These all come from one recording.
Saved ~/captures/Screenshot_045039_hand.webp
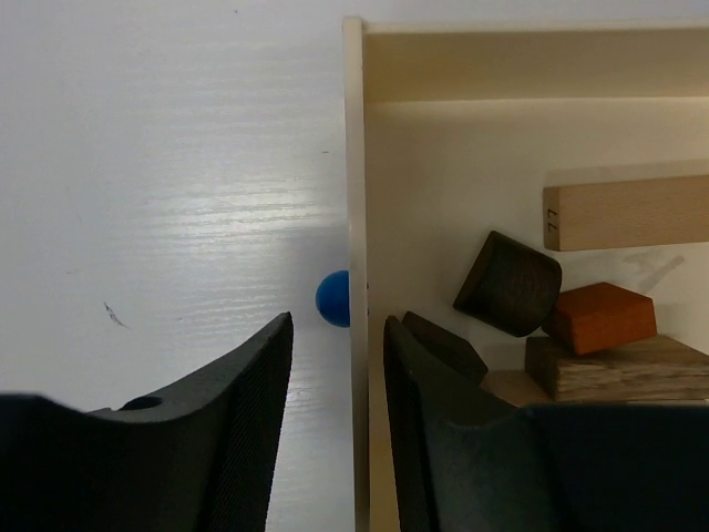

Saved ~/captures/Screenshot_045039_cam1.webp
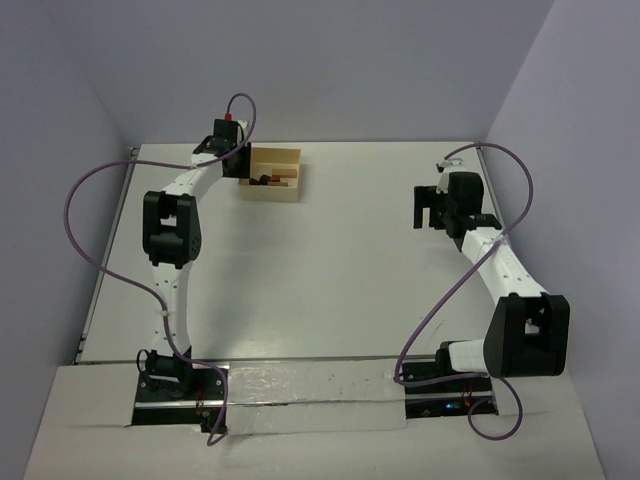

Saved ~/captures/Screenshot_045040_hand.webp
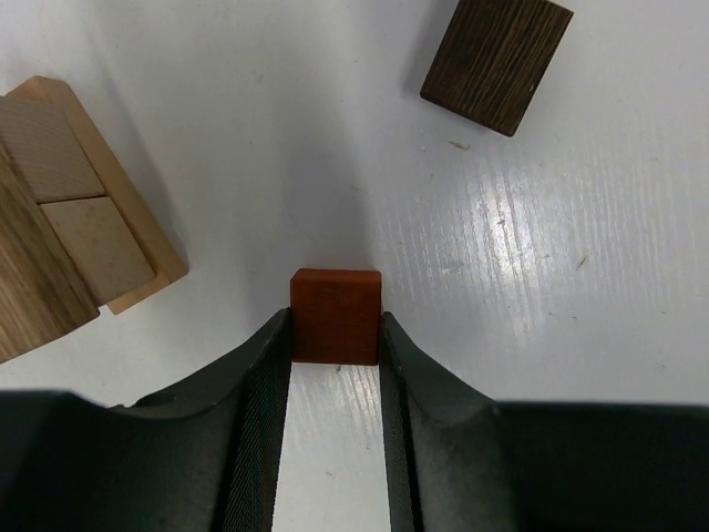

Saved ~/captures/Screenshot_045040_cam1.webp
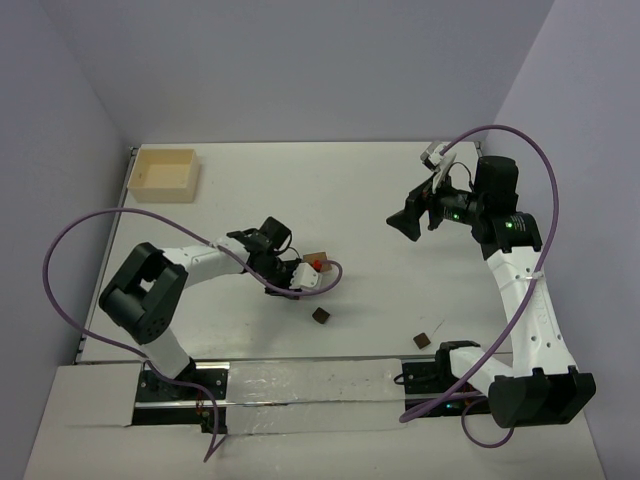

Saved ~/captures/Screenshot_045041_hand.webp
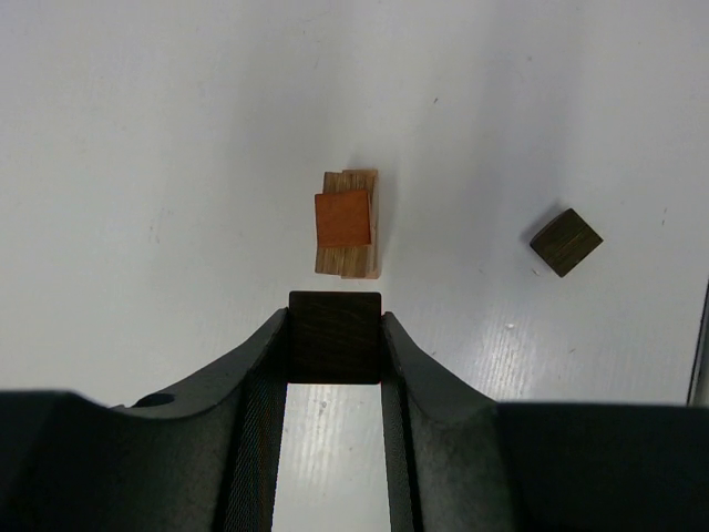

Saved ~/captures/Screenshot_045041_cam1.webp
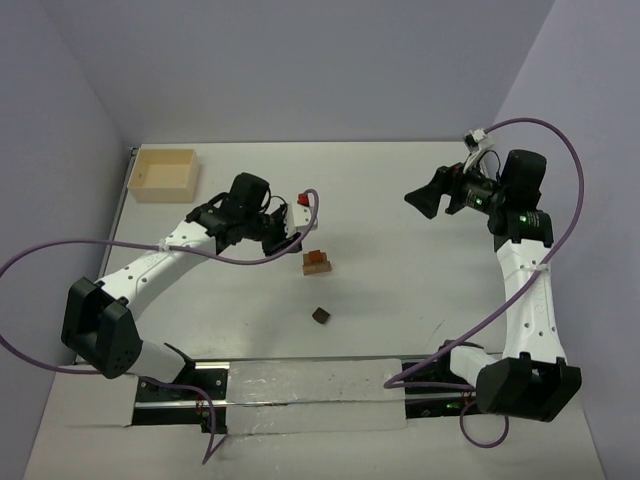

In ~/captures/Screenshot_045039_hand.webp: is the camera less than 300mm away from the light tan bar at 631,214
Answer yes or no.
Yes
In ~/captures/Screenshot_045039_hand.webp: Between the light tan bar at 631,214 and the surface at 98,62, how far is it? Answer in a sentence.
Measured point to point, the surface at 98,62 and the light tan bar at 631,214 are 210mm apart.
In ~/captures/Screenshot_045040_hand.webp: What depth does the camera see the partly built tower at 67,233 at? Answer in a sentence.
The photo places the partly built tower at 67,233 at a depth of 113mm.
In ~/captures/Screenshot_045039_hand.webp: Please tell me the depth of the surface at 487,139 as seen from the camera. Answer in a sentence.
The camera sees the surface at 487,139 at a depth of 169mm.
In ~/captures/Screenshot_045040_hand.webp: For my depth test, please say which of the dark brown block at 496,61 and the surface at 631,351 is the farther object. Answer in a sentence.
Between the dark brown block at 496,61 and the surface at 631,351, the greater distance from the camera belongs to the surface at 631,351.
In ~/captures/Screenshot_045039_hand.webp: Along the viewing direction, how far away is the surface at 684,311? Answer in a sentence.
Measured from the camera, the surface at 684,311 is 182mm away.
